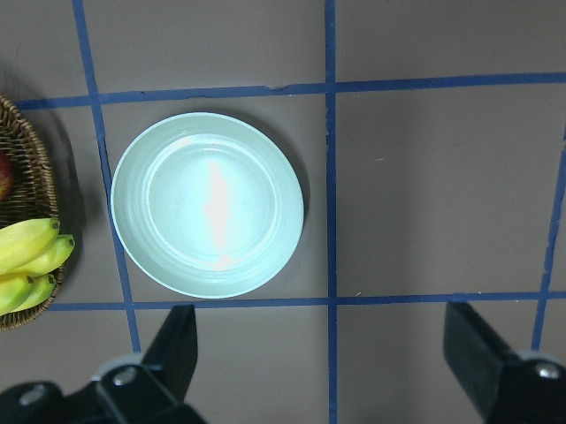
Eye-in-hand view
> How much distance lies between the spot at (32, 378) and the spot at (124, 244), point to point? Give it in inches. No need to be exact.
10 in
> Which one is farther, camera-wise: the spot at (1, 163) or the spot at (32, 378)?
The spot at (32, 378)
> What's the depth of the spot at (124, 244) in this frame? Give it in inches. No need to be exact.
17 in
> Estimate the camera's range to the spot at (390, 294). Give it in inches. No need to be exact.
19 in
> Which one's nearer, the spot at (220, 371) or the spot at (505, 132)?
The spot at (505, 132)
> Let me know the depth of the spot at (110, 250). Give it in inches. No need to be exact.
18 in
